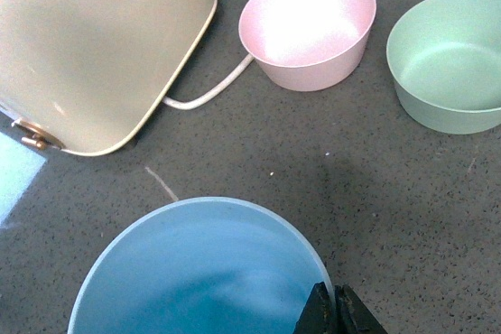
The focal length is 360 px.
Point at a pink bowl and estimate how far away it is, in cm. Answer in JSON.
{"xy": [307, 32], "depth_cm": 34.2}
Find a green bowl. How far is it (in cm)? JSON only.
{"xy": [474, 60], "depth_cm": 29.8}
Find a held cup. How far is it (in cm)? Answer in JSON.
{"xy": [180, 317], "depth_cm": 14.7}
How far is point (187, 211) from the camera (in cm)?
11.9
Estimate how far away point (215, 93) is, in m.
0.337
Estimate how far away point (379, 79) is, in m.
0.312
